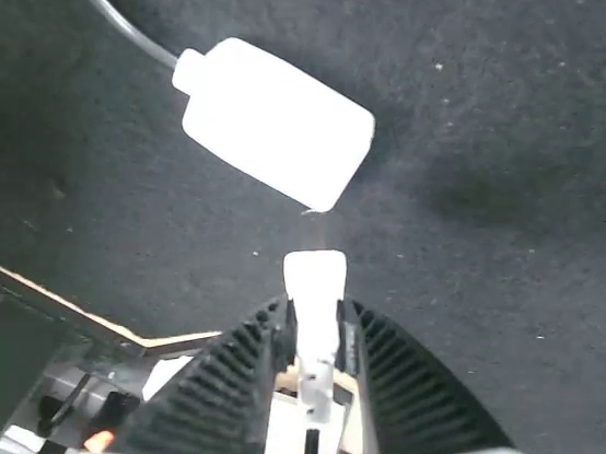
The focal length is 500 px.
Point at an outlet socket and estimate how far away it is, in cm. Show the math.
Location: (276, 137)
Endpoints: (116, 28), (355, 171)
Apparent span = sqrt((355 - 116)^2 + (171 - 28)^2) = 279 px
True span: about 8.1 cm
Distance from the camera = focal length * true span / apparent span = 500 * 8.1 / 279 = 14.5 cm
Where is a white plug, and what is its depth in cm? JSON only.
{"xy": [315, 278], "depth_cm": 12.2}
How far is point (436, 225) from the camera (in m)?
0.173
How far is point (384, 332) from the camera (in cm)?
11.5
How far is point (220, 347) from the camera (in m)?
0.108
